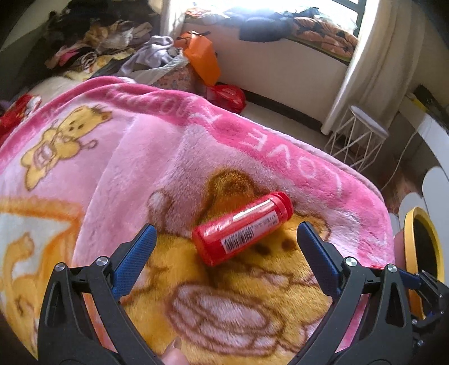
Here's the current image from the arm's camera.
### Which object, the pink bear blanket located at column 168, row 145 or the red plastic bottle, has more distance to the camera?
the pink bear blanket

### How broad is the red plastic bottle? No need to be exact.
31 mm

